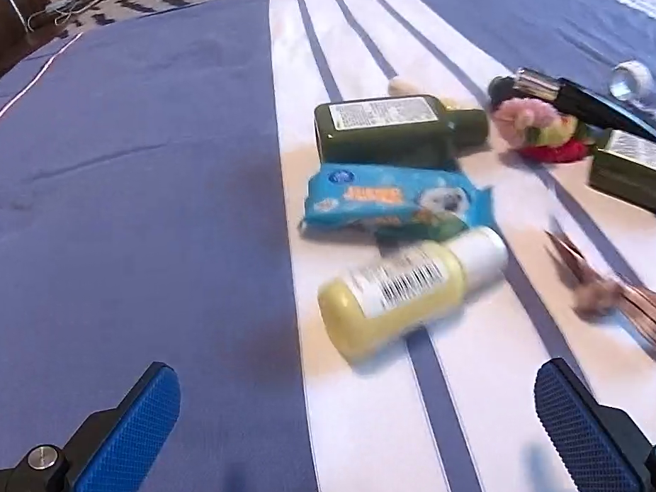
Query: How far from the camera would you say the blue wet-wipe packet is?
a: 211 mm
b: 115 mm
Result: a: 211 mm
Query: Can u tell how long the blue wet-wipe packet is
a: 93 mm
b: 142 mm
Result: a: 93 mm
